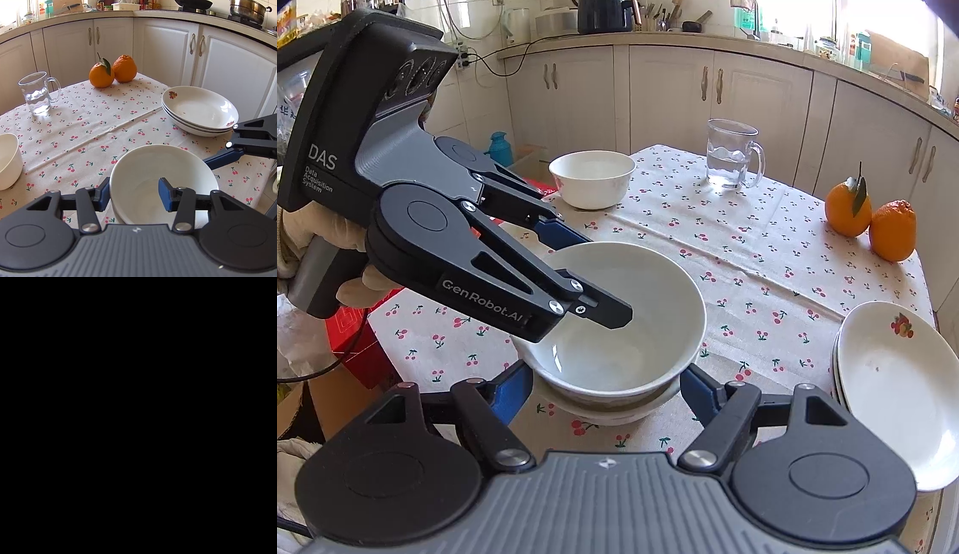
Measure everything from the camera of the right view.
range delta the spot at (x=674, y=74) minus the spot at (x=696, y=421) = 81.3 centimeters
range delta the spot at (x=668, y=163) minus the spot at (x=749, y=366) = 29.0 centimeters
range delta the spot at (x=649, y=128) minus the cherry-print desk at (x=746, y=256) = 91.6 centimeters
